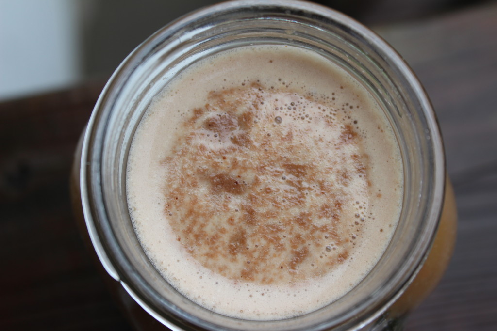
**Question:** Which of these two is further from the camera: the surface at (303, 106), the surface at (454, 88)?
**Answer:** The surface at (454, 88)

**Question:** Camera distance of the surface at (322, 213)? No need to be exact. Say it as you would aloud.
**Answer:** Sixteen centimetres

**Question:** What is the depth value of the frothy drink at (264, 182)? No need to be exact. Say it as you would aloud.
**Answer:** Sixteen centimetres

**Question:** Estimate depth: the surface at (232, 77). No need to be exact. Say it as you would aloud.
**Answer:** Sixteen centimetres

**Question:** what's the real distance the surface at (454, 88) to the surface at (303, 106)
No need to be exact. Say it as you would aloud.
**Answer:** Seven centimetres

